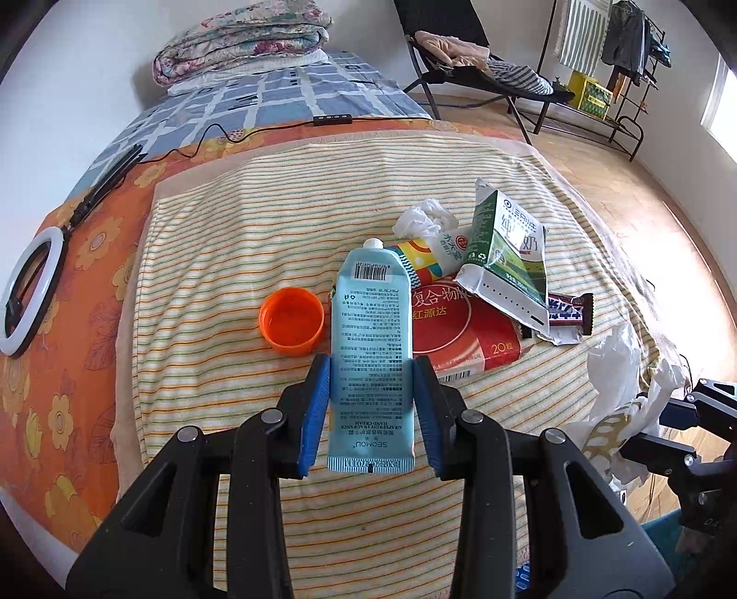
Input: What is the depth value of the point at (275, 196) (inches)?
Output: The point at (275, 196) sits about 11.0 in away.
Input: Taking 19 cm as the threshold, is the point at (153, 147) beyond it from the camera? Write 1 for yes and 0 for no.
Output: 1
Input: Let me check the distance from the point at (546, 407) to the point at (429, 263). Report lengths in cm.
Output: It comes to 15.2 cm.
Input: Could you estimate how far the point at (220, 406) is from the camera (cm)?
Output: Roughly 16.7 cm from the viewpoint.
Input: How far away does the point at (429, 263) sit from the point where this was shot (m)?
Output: Maybe 0.214 m.
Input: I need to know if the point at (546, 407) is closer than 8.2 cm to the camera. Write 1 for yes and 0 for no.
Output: 0
